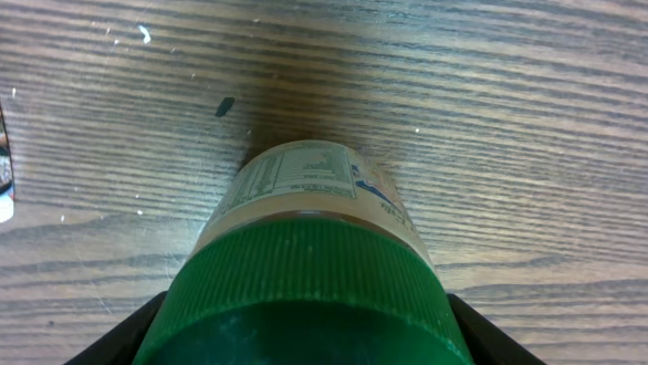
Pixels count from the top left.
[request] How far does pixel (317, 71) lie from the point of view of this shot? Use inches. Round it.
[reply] 5 inches.
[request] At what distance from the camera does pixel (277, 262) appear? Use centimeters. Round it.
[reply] The camera is 7 centimeters from pixel (277, 262).
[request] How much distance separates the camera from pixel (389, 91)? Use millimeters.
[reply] Looks like 124 millimeters.
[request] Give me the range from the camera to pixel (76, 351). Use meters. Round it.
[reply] Looks like 0.17 meters.
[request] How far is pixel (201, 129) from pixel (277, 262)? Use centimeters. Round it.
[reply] It's about 8 centimeters.
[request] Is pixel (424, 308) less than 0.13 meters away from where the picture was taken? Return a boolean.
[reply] True
